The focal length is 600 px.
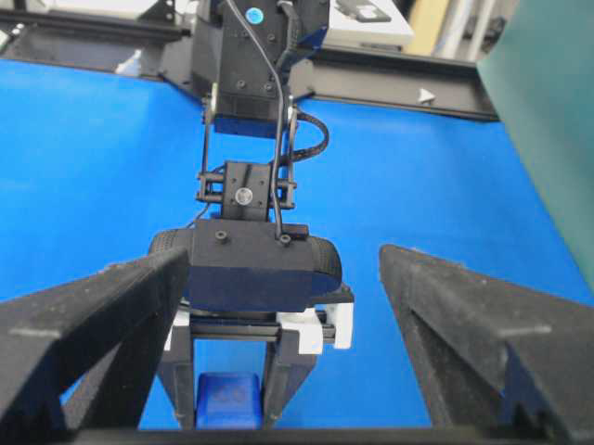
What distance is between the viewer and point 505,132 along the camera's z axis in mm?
788

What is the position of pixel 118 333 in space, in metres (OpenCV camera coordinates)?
(-0.032, 0.019, 0.109)

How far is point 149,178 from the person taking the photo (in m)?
0.61

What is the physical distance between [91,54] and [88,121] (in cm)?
16.8

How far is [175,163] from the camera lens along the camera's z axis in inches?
25.06

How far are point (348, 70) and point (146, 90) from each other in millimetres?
287

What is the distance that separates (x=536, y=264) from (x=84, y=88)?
0.54m

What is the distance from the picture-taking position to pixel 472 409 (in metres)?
0.12

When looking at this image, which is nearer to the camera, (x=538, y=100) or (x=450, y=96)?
(x=538, y=100)

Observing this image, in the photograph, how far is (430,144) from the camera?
73.7 cm

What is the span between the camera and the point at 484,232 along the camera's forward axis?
0.63 m

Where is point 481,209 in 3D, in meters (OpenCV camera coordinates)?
(0.204, -0.022, 0.656)

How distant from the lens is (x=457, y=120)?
0.79m

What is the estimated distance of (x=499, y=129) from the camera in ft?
2.60

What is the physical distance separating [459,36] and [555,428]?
8.495ft

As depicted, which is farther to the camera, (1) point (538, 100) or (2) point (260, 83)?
(1) point (538, 100)

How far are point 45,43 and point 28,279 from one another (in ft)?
1.41

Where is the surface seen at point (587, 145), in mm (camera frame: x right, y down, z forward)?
(306, -89, 628)

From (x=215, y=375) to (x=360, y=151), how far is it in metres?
0.40

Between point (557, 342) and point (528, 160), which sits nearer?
point (557, 342)

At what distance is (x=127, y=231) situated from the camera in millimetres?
545

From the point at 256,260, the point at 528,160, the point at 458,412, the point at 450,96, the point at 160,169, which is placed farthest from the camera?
the point at 450,96

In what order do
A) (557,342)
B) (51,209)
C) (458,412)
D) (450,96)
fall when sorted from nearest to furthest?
(557,342) < (458,412) < (51,209) < (450,96)
